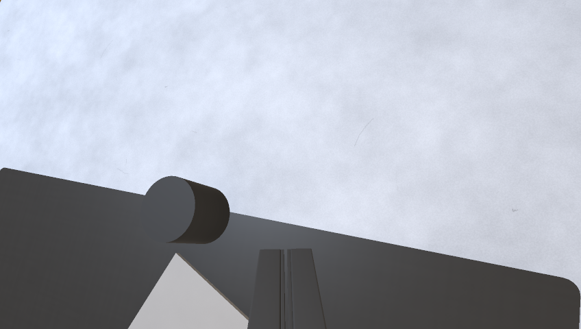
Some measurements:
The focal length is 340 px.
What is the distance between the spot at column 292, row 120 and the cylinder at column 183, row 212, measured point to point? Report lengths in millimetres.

~111 mm

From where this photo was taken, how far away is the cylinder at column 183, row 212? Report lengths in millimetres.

~238 mm

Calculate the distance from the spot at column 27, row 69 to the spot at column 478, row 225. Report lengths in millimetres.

~524 mm

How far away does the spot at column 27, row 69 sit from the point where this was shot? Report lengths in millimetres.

~430 mm

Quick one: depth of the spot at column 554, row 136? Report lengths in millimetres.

~213 mm

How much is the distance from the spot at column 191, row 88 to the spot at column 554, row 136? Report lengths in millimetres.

~289 mm

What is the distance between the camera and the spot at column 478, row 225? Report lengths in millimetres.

~216 mm

